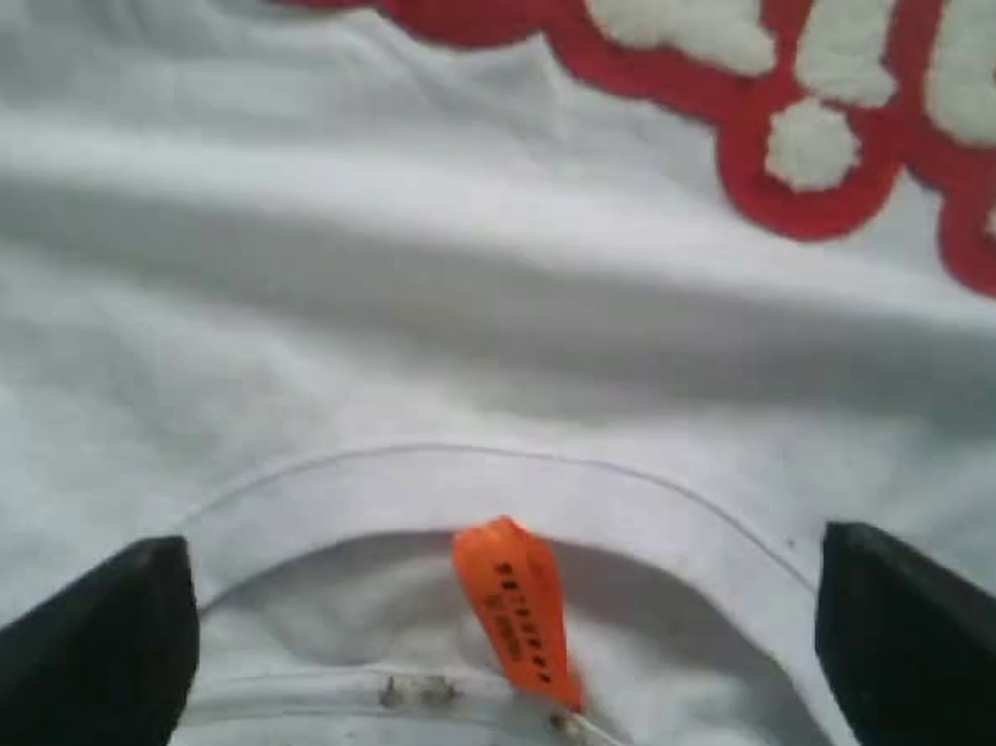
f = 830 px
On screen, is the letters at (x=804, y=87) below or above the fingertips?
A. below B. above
B

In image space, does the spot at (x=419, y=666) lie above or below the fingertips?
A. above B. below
B

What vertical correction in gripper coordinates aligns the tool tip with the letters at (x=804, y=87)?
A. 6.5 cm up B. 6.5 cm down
A

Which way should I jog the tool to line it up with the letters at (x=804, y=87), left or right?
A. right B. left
A

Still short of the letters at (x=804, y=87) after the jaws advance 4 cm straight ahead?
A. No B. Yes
B

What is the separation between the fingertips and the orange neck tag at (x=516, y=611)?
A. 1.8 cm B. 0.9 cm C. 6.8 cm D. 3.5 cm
C

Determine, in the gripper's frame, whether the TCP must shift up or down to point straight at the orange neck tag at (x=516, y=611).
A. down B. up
A

